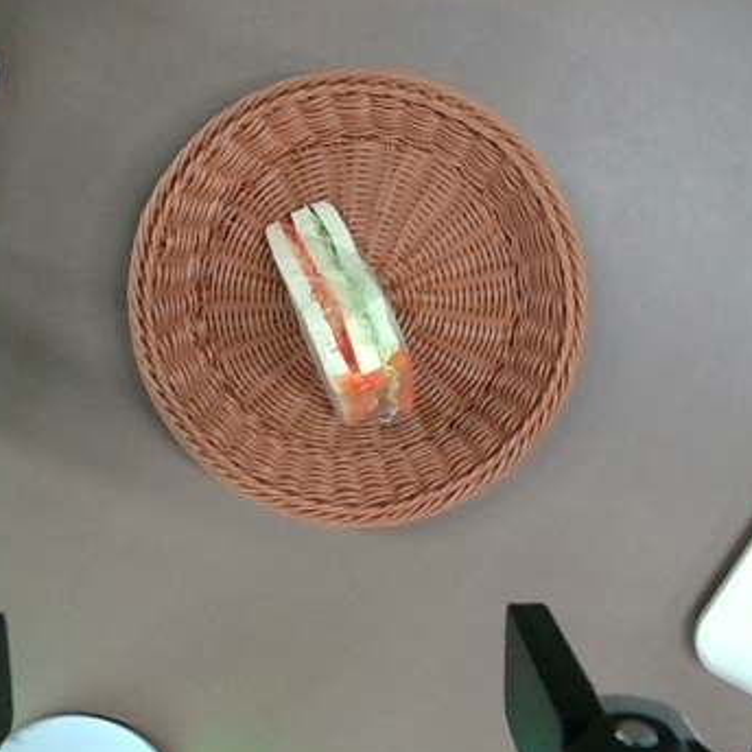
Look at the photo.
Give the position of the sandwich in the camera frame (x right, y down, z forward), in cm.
(-1.7, -1.6, 49.6)
